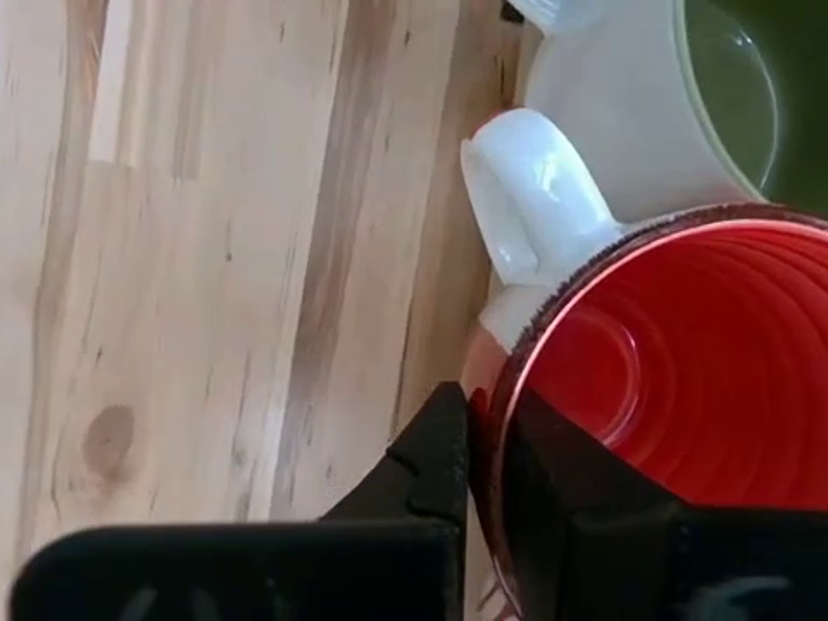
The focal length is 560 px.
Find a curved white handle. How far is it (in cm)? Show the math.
Pixel: (545, 221)
Opposite edges: (480, 229), (584, 165)
Size in pixels = sqrt((584 - 480)**2 + (229 - 165)**2) = 122 px
Physical size ~ 2.4 cm
Distance = focal length * physical size / size in pixels = 560 * 2.4 / 122 = 11.0 cm
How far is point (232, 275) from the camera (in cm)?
22.3
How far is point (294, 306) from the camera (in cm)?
22.8
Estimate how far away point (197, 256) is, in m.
0.220
